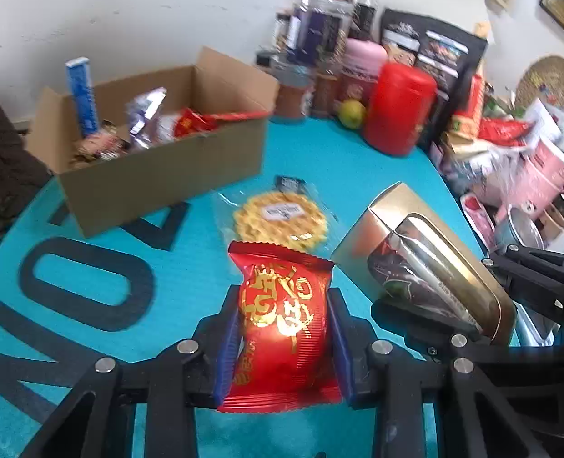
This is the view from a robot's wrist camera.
pixel (299, 314) distance from lens:
99 mm
pixel (158, 41) range from camera:
500 mm
pixel (158, 41)–pixel (124, 44) distance:
95 mm
estimated depth of pixel (72, 82):
234 mm
estimated 3D distance, pixel (299, 314) to pixel (400, 362):
42 mm
